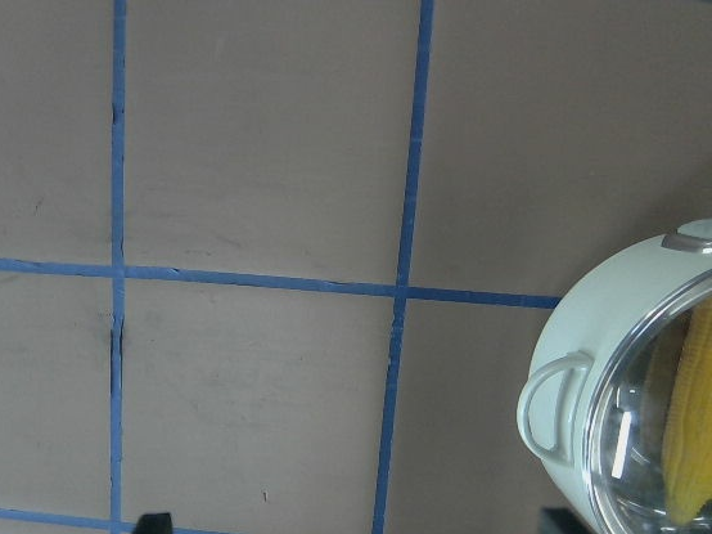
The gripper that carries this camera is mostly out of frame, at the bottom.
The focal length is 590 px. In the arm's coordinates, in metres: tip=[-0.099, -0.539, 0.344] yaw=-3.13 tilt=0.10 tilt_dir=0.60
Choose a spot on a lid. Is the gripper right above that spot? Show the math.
Lid: pixel (648, 449)
Going straight down, the gripper lands at: (354, 312)
Offset right in the picture ~ 0.216 m
Offset up in the picture ~ -0.091 m
Picture right, in the arm's axes = (cos(yaw), sin(yaw)) = (cos(-3.13), sin(-3.13)) = (-1.000, -0.012)
Picture up, in the arm's axes = (-sin(yaw), cos(yaw)) = (0.012, -1.000)
Move = offset right * picture right + offset up * picture up = 0.216 * (-1.000, -0.012) + (-0.091) * (0.012, -1.000) = (-0.217, 0.088) m
Goal = tip + move = (-0.099, -0.539) + (-0.217, 0.088) = (-0.316, -0.451) m
Length of the move = sqrt((-0.217)**2 + 0.088**2) = 0.234 m
Lined up (within 0.02 m)? 0.234 >= 0.02, so no
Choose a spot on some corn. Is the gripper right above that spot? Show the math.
Corn: pixel (688, 436)
Going straight down, the gripper lands at: (354, 312)
Offset right in the picture ~ 0.236 m
Offset up in the picture ~ -0.075 m
Picture right, in the arm's axes = (cos(yaw), sin(yaw)) = (cos(-3.13), sin(-3.13)) = (-1.000, -0.012)
Picture up, in the arm's axes = (-sin(yaw), cos(yaw)) = (0.012, -1.000)
Move = offset right * picture right + offset up * picture up = 0.236 * (-1.000, -0.012) + (-0.075) * (0.012, -1.000) = (-0.237, 0.072) m
Goal = tip + move = (-0.099, -0.539) + (-0.237, 0.072) = (-0.336, -0.467) m
Length of the move = sqrt((-0.237)**2 + 0.072**2) = 0.248 m
Lined up (within 0.02 m)? 0.248 >= 0.02, so no
